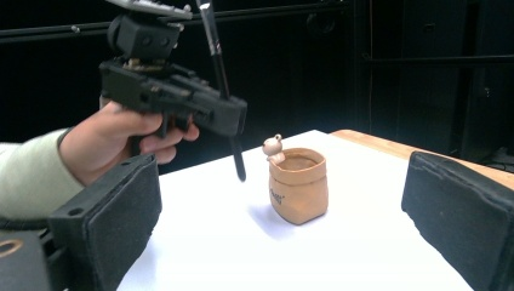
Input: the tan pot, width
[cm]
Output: 7.4
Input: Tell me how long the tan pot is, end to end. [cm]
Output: 10.5
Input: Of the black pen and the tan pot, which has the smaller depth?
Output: black pen
